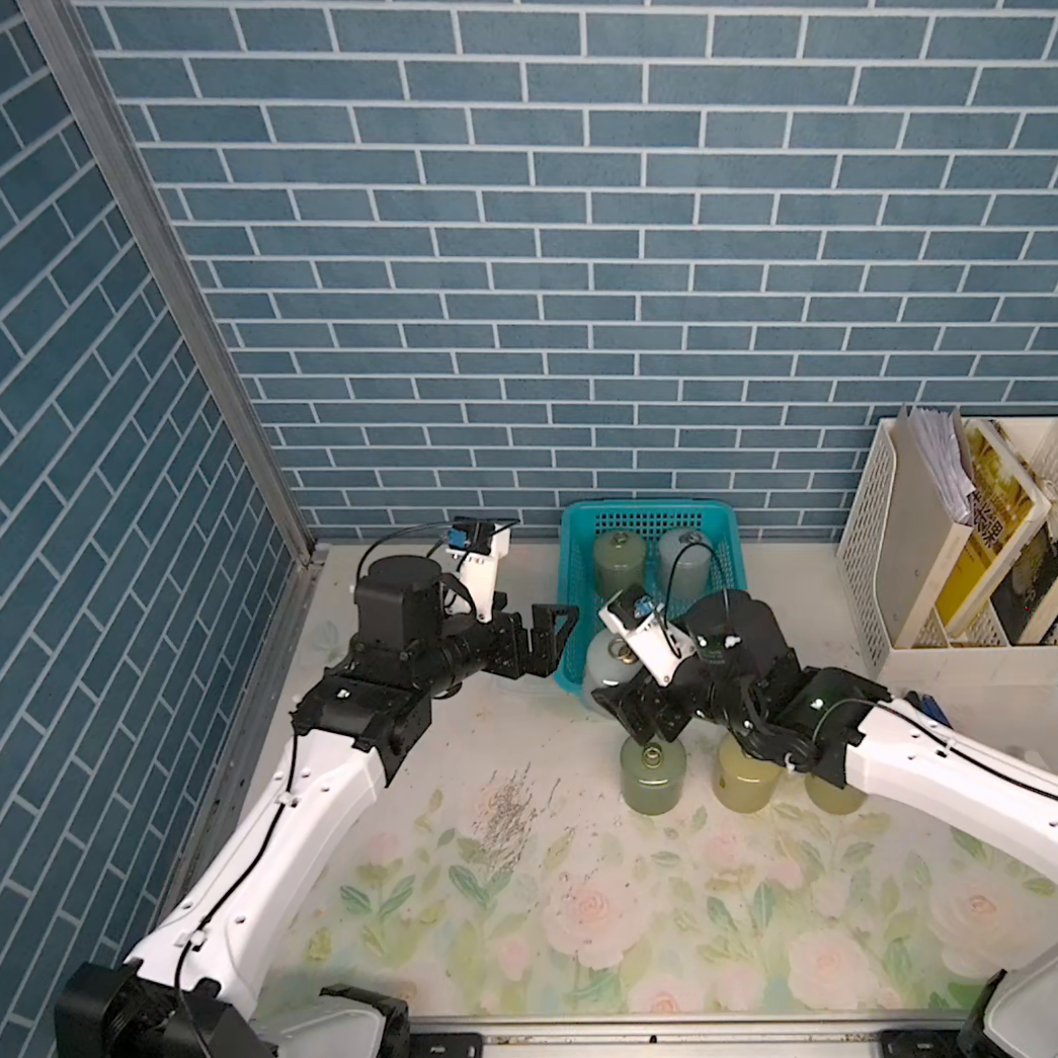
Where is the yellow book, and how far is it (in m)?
(1008, 502), 0.945 m
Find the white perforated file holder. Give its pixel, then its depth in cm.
(971, 548), 101.6 cm
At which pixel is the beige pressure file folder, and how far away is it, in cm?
(924, 537), 84.4 cm
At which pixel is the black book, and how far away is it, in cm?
(1036, 587), 100.3 cm
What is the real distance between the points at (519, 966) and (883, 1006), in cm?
39.5
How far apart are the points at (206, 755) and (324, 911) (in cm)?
29.4
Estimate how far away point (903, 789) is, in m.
0.526
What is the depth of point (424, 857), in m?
0.902
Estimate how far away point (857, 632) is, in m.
1.130
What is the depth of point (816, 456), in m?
1.140
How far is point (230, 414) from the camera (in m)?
1.052
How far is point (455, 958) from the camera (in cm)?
82.7
